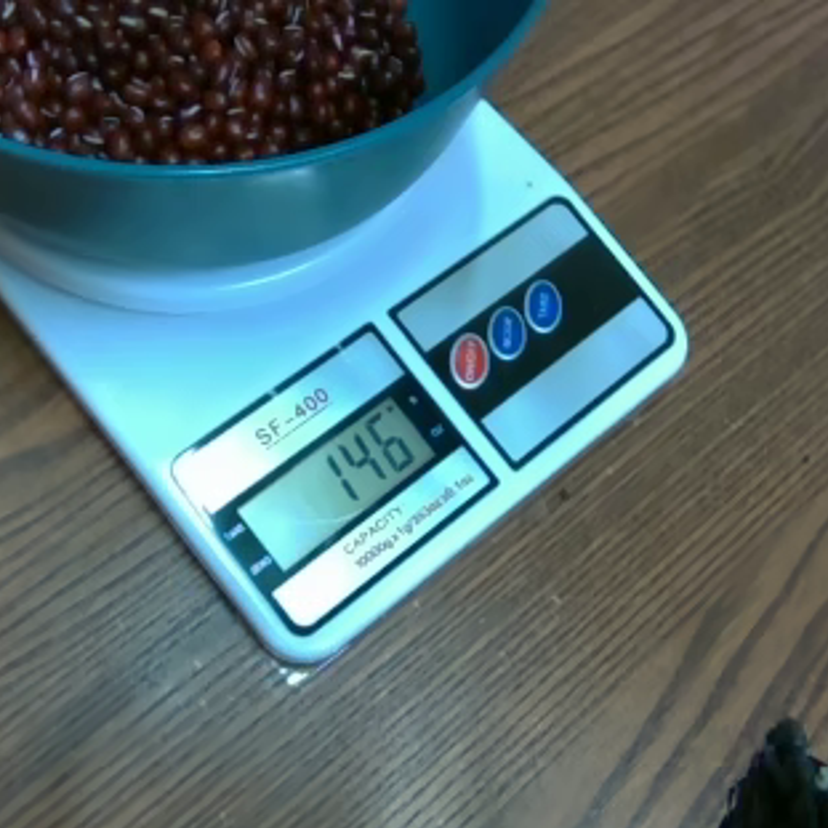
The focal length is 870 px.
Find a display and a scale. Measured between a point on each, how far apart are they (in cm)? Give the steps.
Display: pixel (376, 451), depth: about 22.7 cm
Scale: pixel (342, 395), depth: about 22.9 cm
Gap in the image plane: about 1.7 cm
Depth gap = 22.9 - 22.7 = 0.2 cm
Total distance = sqrt(gap in the image plane^2 + depth gap^2) = sqrt(1.7^2 + 0.2^2) = 1.7 cm
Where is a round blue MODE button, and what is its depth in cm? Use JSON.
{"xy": [541, 294], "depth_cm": 24.6}
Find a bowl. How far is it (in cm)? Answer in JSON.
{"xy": [145, 216], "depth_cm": 16.9}
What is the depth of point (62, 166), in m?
0.149
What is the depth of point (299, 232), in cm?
19.1
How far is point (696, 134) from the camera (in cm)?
29.6
